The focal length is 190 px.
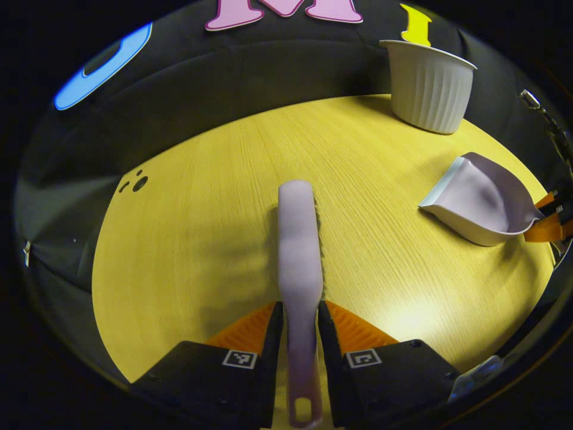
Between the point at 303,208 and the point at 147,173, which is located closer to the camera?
the point at 303,208

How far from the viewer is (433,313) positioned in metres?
0.127

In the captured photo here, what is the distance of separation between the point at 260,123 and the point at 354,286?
40.6cm

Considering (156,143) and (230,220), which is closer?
(230,220)

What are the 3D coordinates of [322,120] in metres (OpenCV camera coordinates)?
(0.074, -0.229, 0.358)

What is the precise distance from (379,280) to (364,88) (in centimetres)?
58.4

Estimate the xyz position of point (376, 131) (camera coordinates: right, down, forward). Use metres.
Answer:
(0.175, -0.188, 0.312)

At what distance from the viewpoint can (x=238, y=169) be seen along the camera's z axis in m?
0.300

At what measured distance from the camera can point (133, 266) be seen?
0.736 feet

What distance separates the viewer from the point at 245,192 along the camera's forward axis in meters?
0.266

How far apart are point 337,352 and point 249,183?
256 mm

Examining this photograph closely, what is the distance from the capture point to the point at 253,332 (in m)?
0.095

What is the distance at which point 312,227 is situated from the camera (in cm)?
15.8

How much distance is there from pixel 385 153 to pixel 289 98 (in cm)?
31.4

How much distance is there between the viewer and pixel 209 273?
201mm

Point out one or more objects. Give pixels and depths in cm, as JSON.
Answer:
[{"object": "yellow desktop", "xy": [199, 239], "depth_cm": 23.2}, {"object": "broom", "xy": [299, 251], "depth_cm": 14.2}]

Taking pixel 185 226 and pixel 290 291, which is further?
pixel 185 226

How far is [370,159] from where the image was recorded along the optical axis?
0.875ft
